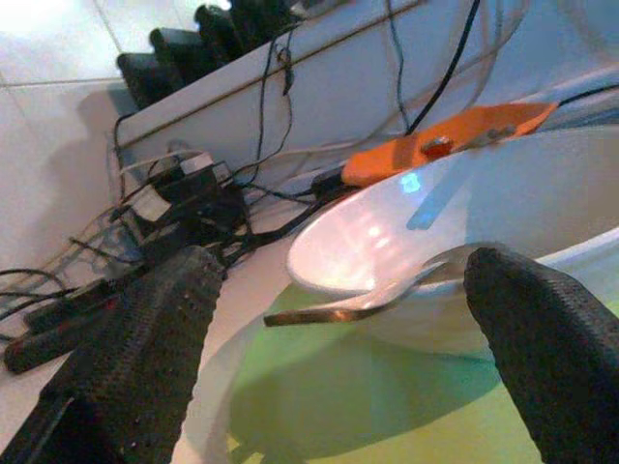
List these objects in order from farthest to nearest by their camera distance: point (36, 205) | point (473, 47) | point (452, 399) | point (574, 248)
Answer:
point (36, 205) → point (473, 47) → point (452, 399) → point (574, 248)

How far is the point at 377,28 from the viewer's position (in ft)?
1.655

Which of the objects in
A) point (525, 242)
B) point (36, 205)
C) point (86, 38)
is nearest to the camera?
point (525, 242)

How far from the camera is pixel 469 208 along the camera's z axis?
0.230 metres

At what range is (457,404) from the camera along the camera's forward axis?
0.487 feet

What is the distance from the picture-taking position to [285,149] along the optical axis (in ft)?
2.034

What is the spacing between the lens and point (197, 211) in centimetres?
57.8

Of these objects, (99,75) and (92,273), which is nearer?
(92,273)

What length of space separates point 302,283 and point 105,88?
0.756 meters

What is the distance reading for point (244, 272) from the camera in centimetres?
43.5

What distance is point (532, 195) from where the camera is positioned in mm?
203

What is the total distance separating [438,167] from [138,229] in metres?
0.512

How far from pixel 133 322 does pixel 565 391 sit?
73mm

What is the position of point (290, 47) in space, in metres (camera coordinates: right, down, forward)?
(-0.031, -0.258, 0.542)

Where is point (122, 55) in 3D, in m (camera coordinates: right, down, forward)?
(-0.341, -0.318, 0.693)

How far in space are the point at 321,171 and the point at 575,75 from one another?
1.155 ft

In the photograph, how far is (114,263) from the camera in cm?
63.3

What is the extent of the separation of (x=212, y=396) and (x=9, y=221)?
18.88 inches

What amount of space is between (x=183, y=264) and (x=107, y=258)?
620 millimetres

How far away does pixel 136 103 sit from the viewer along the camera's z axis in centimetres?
71.4

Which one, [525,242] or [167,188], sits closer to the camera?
[525,242]

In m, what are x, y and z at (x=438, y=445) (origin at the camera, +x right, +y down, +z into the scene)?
(0.045, 0.076, 0.138)

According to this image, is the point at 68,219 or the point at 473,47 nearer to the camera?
the point at 473,47
